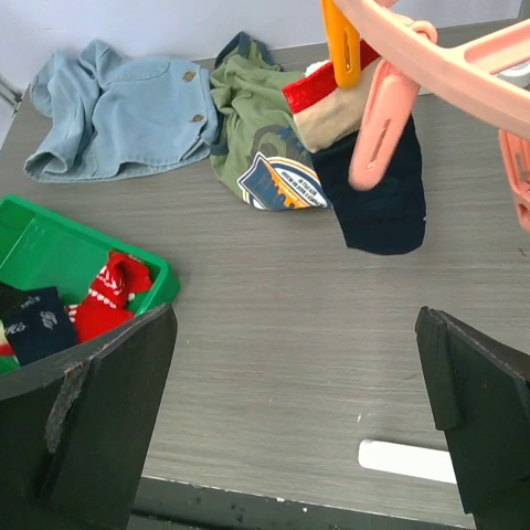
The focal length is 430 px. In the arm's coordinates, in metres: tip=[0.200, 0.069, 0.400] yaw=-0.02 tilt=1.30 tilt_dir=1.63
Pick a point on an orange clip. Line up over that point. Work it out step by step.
Orange clip: at (342, 35)
Spot straight below the gripper: (390, 412)
Error right in the image ≈ 0.019 m, ignoring height (the point only appears left of the landing spot because of the viewpoint)
Error up in the image ≈ 0.142 m
Image right, in the arm's axes = (cos(yaw), sin(yaw)) = (cos(-0.02), sin(-0.02)) = (1.000, -0.020)
Image up, in the arm's axes = (-sin(yaw), cos(yaw)) = (0.020, 1.000)
Move = error right × image right + error up × image up = 0.019 × (1.000, -0.020) + 0.142 × (0.020, 1.000) = (0.022, 0.142) m
Goal = tip + move = (0.200, 0.069) + (0.022, 0.142) = (0.222, 0.211) m
Distance to move = √(0.022² + 0.142²) = 0.144 m
Lined up already (within 0.02 m)? 0.144 ≥ 0.02, so no
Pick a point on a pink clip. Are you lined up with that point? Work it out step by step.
Pink clip: at (394, 91)
Spot straight below the gripper: (390, 412)
Error right in the image ≈ 0.040 m
Error up in the image ≈ 0.092 m
Image right, in the arm's axes = (cos(yaw), sin(yaw)) = (cos(-0.02), sin(-0.02)) = (1.000, -0.020)
Image up, in the arm's axes = (-sin(yaw), cos(yaw)) = (0.020, 1.000)
Move = error right × image right + error up × image up = 0.040 × (1.000, -0.020) + 0.092 × (0.020, 1.000) = (0.042, 0.091) m
Goal = tip + move = (0.200, 0.069) + (0.042, 0.091) = (0.242, 0.160) m
Distance to move = √(0.042² + 0.091²) = 0.100 m
Lined up (within 0.02 m)? 0.100 ≥ 0.02, so no
